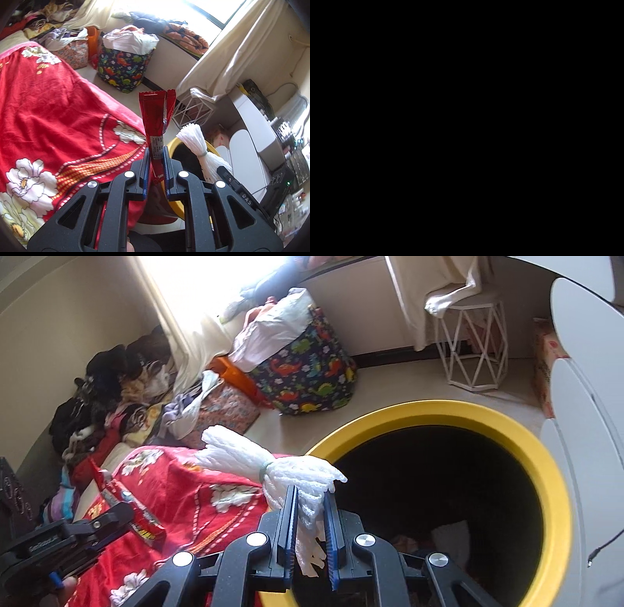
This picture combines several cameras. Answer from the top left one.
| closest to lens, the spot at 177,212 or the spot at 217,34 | The spot at 177,212. |
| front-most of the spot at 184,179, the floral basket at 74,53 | The spot at 184,179. |
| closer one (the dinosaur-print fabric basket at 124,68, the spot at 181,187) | The spot at 181,187. |
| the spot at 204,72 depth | 103.1 centimeters. |
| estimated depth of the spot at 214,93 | 102.7 centimeters. |
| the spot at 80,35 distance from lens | 77.8 centimeters. |
